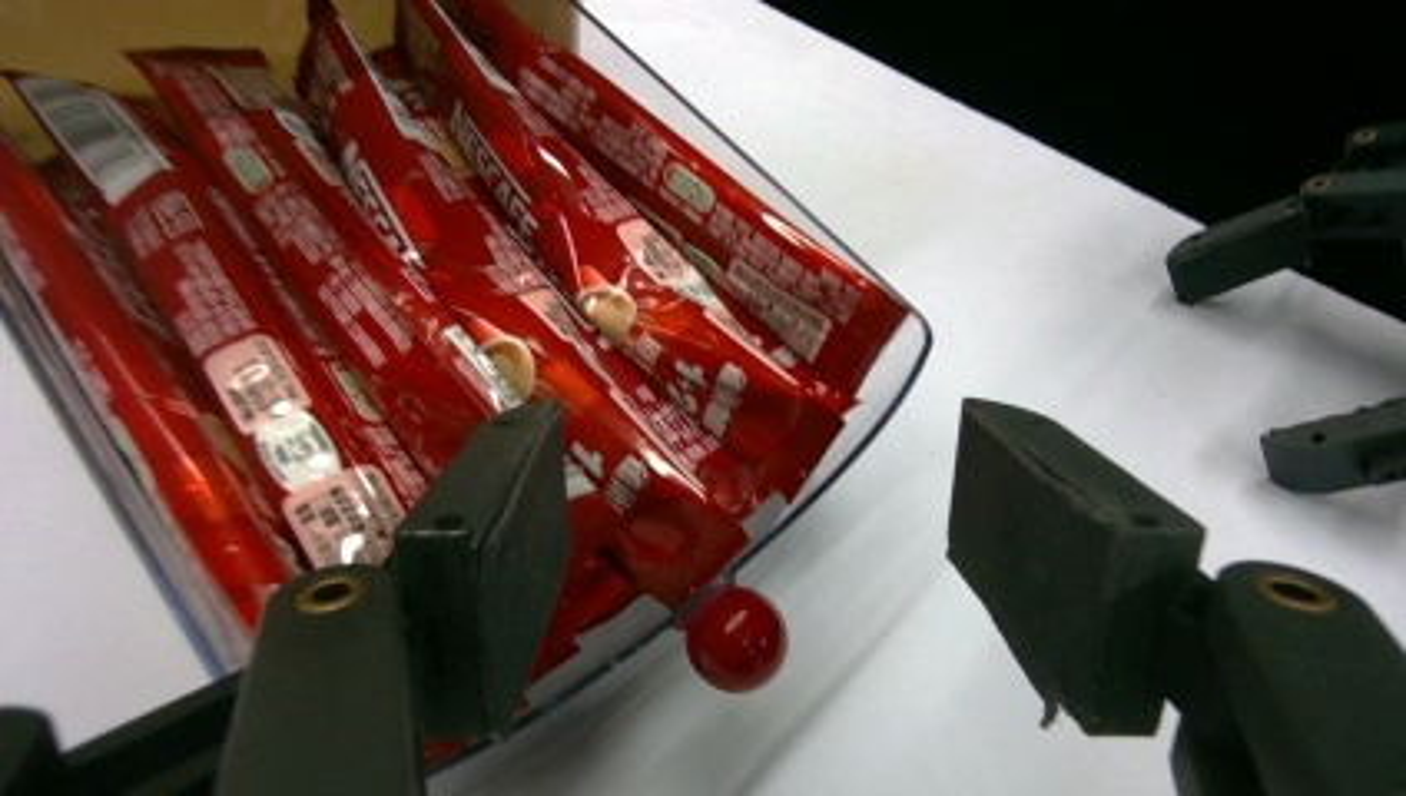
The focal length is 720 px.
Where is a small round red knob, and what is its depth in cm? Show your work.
Pixel: (737, 638)
Edge pixels: (695, 597), (772, 675)
Size in pixels = sqrt((772 - 695)^2 + (675 - 597)^2) = 110 px
Actual size ≈ 1.8 cm
Depth = focal length * actual size / size in pixels = 720 * 1.8 / 110 = 11.8 cm
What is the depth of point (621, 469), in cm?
11.8
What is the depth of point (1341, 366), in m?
0.247
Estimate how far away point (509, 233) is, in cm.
14.8
